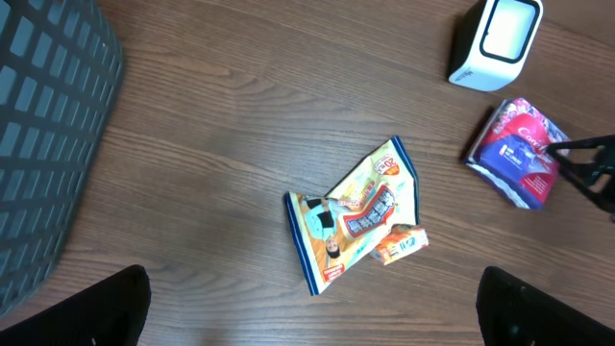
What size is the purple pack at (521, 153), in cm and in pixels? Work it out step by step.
True span ≈ 12.4 cm
Endpoints: (485, 127), (556, 178)
Span in pixels = √((556 − 485)² + (178 − 127)²) = 87 px
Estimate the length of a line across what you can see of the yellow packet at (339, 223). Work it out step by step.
True span ≈ 19.7 cm
Endpoints: (297, 247), (417, 182)
Span in pixels = √((417 − 297)² + (247 − 182)²) = 136 px
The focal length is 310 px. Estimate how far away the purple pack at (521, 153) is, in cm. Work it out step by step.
Depth = focal length × true span ÷ span in pixels = 310 × 12.4 ÷ 87 = 44.2 cm
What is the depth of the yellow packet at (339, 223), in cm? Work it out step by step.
Depth = focal length × true span ÷ span in pixels = 310 × 19.7 ÷ 136 = 44.9 cm
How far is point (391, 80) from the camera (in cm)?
48.9
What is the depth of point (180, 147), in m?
0.432
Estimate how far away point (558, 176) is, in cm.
53.4
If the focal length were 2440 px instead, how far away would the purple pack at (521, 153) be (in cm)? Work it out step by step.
Depth = focal length × true span ÷ span in pixels = 2440 × 12.4 ÷ 87 = 347.8 cm
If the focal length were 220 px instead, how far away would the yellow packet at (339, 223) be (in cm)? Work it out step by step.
Depth = focal length × true span ÷ span in pixels = 220 × 19.7 ÷ 136 = 31.9 cm
